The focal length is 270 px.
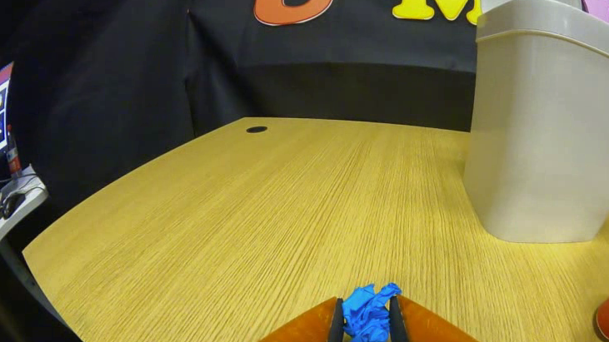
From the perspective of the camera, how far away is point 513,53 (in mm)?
153

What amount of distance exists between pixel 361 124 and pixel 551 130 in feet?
1.684

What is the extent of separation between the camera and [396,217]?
0.884 feet

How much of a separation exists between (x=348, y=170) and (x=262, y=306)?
0.867ft

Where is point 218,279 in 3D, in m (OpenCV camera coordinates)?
(-0.080, 0.103, 0.207)

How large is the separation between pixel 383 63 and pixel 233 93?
45.8 cm

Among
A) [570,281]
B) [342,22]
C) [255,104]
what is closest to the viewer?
[570,281]

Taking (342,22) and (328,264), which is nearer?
(328,264)

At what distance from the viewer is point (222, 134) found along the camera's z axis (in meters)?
0.637

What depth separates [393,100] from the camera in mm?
617

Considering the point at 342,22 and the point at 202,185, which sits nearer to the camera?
the point at 202,185

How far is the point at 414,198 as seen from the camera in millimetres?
304

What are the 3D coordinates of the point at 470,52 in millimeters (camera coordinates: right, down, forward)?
(377, -346, 498)

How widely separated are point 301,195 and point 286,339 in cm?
24.5

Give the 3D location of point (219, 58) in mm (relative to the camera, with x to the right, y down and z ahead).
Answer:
(-292, -405, 756)

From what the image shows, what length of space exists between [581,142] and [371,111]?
1.776 feet

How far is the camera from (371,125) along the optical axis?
639 mm

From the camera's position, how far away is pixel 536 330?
10.3cm

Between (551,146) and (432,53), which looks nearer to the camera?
(551,146)

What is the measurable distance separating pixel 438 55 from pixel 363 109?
25.2 centimetres

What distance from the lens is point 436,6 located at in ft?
1.624

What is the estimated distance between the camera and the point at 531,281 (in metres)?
0.148

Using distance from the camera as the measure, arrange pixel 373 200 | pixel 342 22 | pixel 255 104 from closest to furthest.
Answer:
pixel 373 200, pixel 342 22, pixel 255 104
